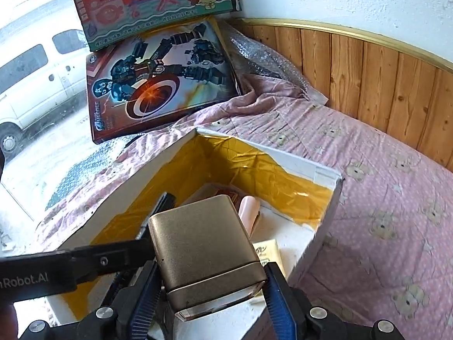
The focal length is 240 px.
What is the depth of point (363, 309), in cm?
23.9
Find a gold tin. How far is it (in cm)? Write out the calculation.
Position in the image: (207, 248)
Opposite edges: (188, 204), (224, 308)
Span in the image = √((224 − 188)² + (308 − 204)²) = 110 px
Actual span ≈ 5.6 cm
Depth = focal length × actual span / span in the image = 240 × 5.6 / 110 = 12.2 cm
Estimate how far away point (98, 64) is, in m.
0.597
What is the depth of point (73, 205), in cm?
47.7
